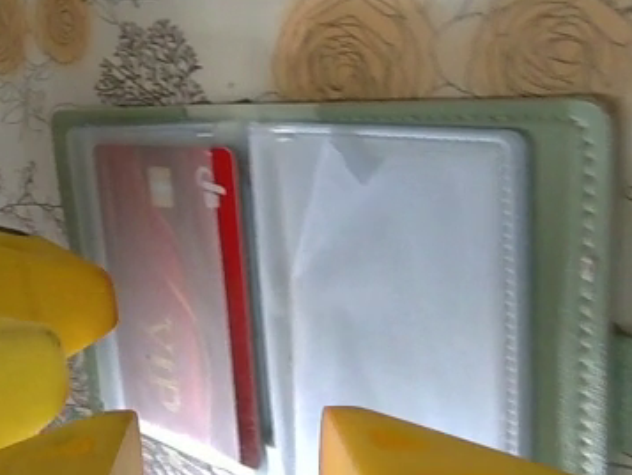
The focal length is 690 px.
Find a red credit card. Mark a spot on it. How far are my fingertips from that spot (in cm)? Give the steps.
Where the fingertips would meet: pixel (231, 442), depth: about 9.3 cm
Red credit card: pixel (169, 197), depth: about 18.3 cm
Forward = object depth - fingertip depth = 18.3 - 9.3 = 9.0 cm
Right of the fingertips: about -1.5 cm
Down from the fingertips: about -3.1 cm
Total distance = sqrt(forward^2 + right^2 + down^2) = sqrt(9.0^2 + (-1.5)^2 + (-3.1)^2) = 9.6 cm
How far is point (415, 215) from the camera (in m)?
0.134
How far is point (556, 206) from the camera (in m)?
0.120
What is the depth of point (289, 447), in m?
0.171
